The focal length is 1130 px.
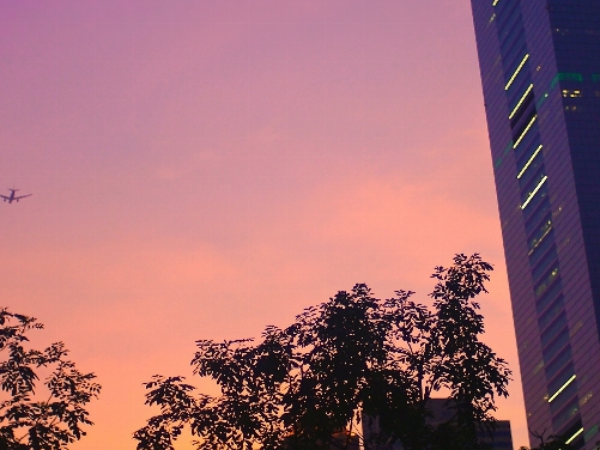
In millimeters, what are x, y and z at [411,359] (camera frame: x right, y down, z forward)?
(2868, 3474, 29109)

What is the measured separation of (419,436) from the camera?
93.1 ft

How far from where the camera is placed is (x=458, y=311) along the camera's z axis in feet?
96.7

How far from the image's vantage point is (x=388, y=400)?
2788 cm

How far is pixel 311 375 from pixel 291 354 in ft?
3.15

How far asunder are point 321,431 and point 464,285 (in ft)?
17.9

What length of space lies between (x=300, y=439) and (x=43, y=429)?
6.98m

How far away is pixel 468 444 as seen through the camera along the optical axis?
1139 inches

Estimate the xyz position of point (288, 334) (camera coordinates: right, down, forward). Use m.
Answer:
(-0.31, 2.86, 29.47)

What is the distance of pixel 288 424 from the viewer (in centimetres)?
2885

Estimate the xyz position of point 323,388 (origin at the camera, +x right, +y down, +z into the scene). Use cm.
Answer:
(60, 408, 2827)

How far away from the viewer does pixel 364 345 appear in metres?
28.1

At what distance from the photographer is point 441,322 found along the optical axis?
29.4m

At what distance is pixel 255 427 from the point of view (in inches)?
1169

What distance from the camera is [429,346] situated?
29345 mm

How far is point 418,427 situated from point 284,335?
421 cm
